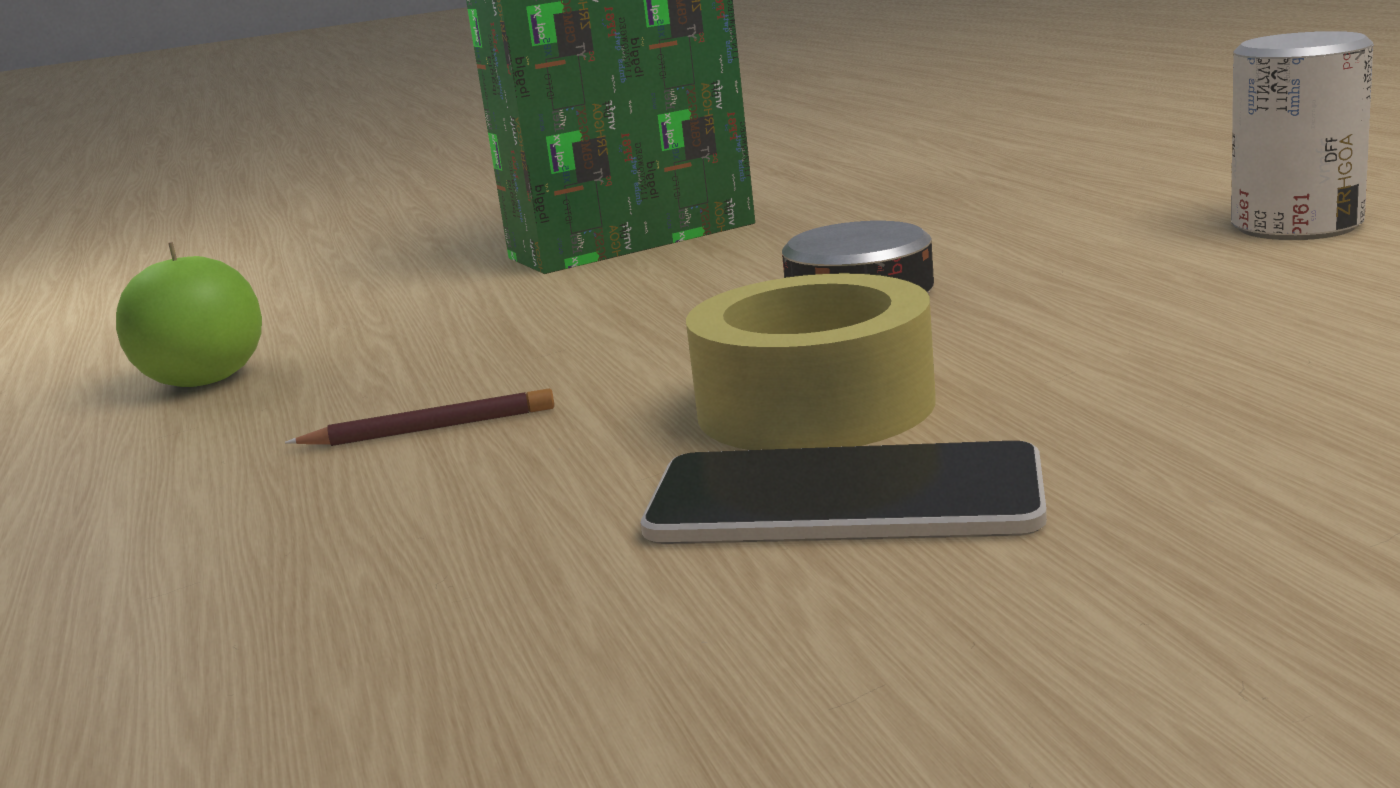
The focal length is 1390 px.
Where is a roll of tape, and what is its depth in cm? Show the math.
Pixel: (814, 370)
Opposite edges: (692, 368), (932, 354)
Size in pixels = √((932 − 692)² + (368 − 354)²) = 240 px
Actual size ≈ 10.5 cm
Distance = focal length × actual size / size in pixels = 1390 × 10.5 / 240 = 60.8 cm
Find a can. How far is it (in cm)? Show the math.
Pixel: (1300, 134)
Opposite edges: (1299, 239), (1303, 32)
Size in pixels = √((1303 − 1299)² + (239 − 32)²) = 207 px
Actual size ≈ 11.8 cm
Distance = focal length × actual size / size in pixels = 1390 × 11.8 / 207 = 79.2 cm
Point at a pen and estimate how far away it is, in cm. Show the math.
Pixel: (429, 418)
Opposite edges: (285, 442), (553, 398)
Size in pixels = √((553 − 285)² + (442 − 398)²) = 272 px
Actual size ≈ 12.9 cm
Distance = focal length × actual size / size in pixels = 1390 × 12.9 / 272 = 65.9 cm
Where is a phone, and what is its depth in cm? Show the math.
Pixel: (849, 493)
Opposite edges: (652, 496), (1043, 487)
Size in pixels = √((1043 − 652)² + (496 − 487)²) = 391 px
Actual size ≈ 14.9 cm
Distance = focal length × actual size / size in pixels = 1390 × 14.9 / 391 = 53.0 cm
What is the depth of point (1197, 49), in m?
1.574
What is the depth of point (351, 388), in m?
0.751
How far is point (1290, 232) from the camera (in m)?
0.808
